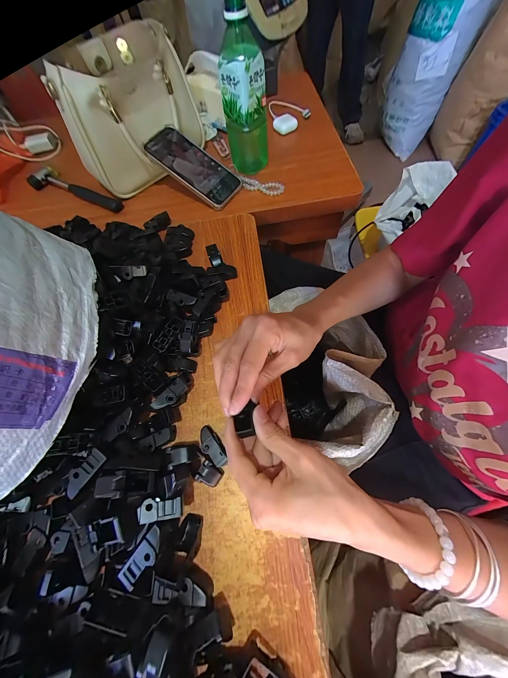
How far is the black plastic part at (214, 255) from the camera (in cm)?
38.0
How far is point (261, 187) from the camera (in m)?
0.44
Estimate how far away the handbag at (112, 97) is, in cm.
43.9
